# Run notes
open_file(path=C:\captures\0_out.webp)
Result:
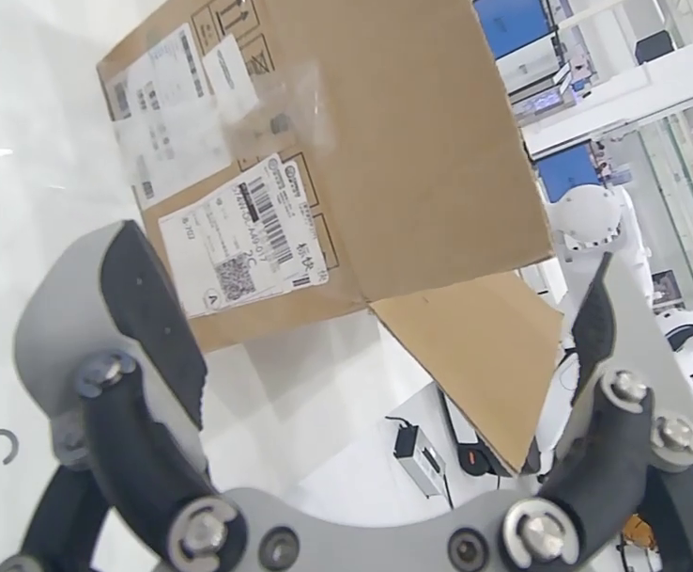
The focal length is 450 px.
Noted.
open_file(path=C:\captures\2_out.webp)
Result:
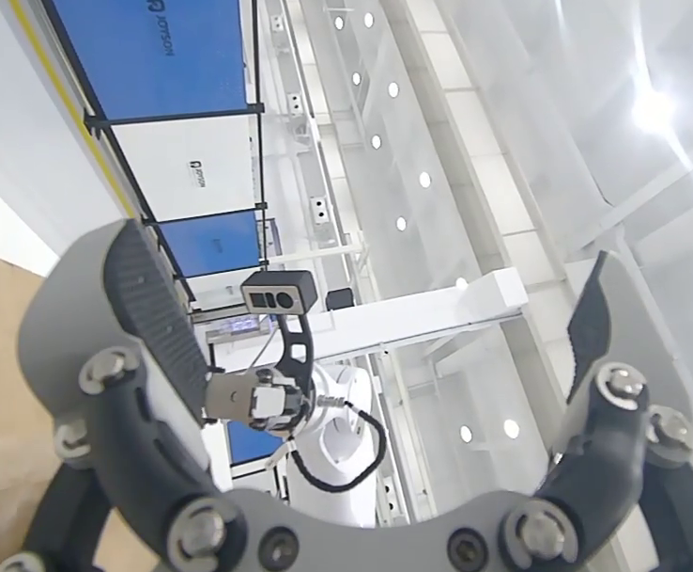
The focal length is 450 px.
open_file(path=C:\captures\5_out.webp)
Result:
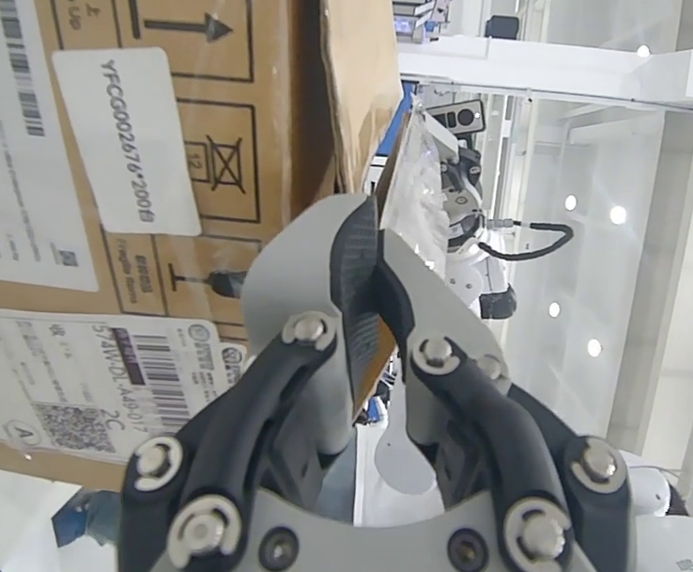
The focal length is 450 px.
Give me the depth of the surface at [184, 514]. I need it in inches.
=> 2.6 inches
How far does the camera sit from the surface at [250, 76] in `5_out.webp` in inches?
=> 4.0 inches
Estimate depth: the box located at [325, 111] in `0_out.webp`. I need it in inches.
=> 9.5 inches
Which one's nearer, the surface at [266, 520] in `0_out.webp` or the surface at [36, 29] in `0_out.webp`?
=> the surface at [266, 520] in `0_out.webp`
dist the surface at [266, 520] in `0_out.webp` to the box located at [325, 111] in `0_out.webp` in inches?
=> 8.6 inches
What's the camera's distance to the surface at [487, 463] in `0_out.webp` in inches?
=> 79.3 inches
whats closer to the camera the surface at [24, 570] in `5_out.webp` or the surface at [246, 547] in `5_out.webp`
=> the surface at [246, 547] in `5_out.webp`
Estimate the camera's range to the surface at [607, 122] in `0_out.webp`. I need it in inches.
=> 209.6 inches
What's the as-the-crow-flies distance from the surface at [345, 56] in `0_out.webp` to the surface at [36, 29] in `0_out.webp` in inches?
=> 9.3 inches
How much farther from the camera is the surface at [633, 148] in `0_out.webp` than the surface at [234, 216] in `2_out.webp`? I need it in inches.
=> 68.4 inches
